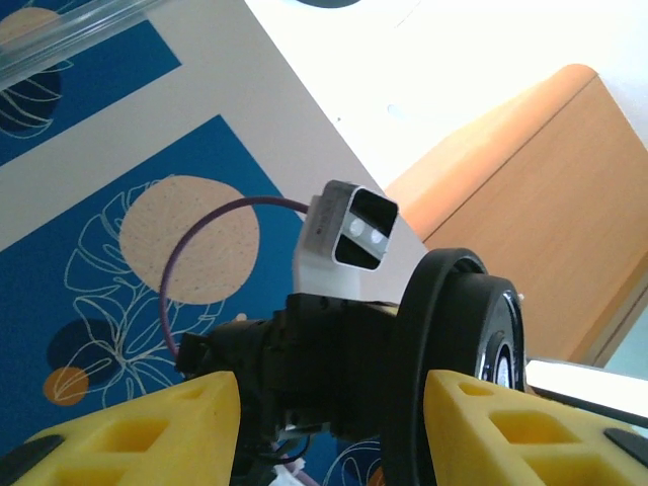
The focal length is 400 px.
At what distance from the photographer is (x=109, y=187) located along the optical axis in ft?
2.23

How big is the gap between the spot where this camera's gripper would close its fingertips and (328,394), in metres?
0.10

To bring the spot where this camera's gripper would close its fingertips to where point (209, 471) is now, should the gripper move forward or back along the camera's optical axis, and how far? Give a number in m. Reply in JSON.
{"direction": "back", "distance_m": 0.020}

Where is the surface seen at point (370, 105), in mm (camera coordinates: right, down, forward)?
(283, -850, 2474)

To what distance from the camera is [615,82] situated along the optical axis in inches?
53.22

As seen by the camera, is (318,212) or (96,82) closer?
(318,212)

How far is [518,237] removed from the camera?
1195mm

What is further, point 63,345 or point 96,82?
point 96,82

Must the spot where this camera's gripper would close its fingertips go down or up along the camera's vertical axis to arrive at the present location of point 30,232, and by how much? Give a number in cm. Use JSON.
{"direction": "up", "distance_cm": 5.1}

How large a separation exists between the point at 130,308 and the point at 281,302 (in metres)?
0.26

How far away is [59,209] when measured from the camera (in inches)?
25.66

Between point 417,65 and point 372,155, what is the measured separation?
746 mm

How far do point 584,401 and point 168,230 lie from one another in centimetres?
77.6

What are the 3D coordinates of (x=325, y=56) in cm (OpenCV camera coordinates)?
(0.6, -115.7, 246.3)

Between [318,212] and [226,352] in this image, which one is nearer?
[318,212]

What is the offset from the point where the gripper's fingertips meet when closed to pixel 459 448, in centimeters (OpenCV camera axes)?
(2.3, 0.2, -2.3)

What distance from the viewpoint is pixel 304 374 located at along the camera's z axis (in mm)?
181

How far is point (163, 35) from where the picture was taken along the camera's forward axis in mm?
732

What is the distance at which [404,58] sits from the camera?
2043mm

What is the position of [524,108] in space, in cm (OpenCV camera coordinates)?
(67.9, -45.2, 133.8)

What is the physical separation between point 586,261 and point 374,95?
1.56 meters

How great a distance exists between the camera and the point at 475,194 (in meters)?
1.16

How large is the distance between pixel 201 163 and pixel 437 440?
727 millimetres

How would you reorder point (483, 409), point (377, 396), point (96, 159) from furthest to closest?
point (96, 159), point (377, 396), point (483, 409)

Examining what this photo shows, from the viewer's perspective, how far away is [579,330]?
1234 millimetres

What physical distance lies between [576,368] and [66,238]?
0.93 metres

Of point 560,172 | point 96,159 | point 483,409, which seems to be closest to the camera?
point 483,409
